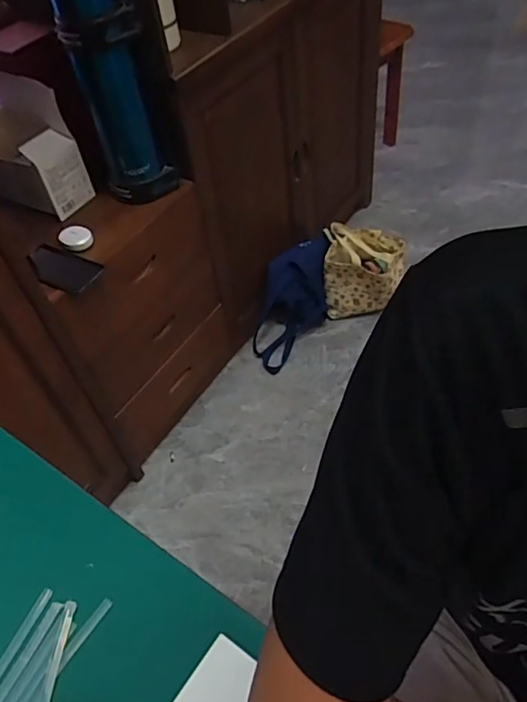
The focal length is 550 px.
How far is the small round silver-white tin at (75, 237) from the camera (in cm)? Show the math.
Edge pixels: (57, 238), (94, 238)
Real size ≈ 6.8 cm
Apparent size = 94 − 57 = 37 px
Depth = focal length × real size ÷ apparent size = 550 × 6.8 ÷ 37 = 101.1 cm
